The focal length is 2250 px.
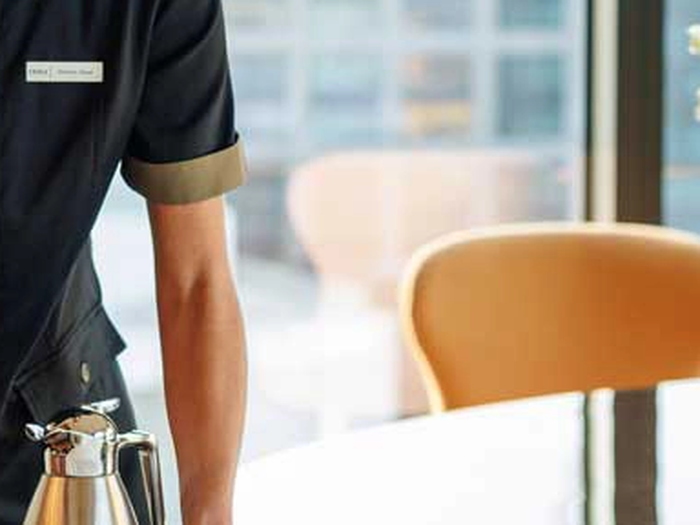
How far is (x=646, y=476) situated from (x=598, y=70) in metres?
1.69

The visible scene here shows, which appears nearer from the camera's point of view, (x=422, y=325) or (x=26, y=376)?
(x=26, y=376)

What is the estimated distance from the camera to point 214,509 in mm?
1909

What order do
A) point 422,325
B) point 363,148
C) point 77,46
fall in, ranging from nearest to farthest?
point 77,46 → point 422,325 → point 363,148

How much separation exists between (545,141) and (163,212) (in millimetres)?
2204

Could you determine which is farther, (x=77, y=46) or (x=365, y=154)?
(x=365, y=154)

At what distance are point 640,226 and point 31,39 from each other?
1947 mm

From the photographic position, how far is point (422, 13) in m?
4.09

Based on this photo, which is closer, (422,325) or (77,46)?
(77,46)

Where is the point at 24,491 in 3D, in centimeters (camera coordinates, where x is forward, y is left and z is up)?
(211, 30, -21)

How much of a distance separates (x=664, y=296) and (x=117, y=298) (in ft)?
3.78

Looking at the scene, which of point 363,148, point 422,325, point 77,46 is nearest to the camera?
point 77,46

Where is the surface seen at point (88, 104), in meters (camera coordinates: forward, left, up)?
(1.98, 0.23, 0.14)

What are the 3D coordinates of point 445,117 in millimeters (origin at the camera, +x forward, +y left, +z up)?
(4120, -175, 266)

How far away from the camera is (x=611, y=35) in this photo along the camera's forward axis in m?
4.06

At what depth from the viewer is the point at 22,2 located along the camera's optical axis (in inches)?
76.4

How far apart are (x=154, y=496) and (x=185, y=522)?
0.13 m

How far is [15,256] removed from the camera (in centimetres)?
202

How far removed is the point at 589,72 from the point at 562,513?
187 centimetres

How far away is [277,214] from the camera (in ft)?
13.6

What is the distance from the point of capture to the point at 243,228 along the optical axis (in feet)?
13.6

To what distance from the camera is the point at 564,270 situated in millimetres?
3363

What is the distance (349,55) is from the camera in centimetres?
409
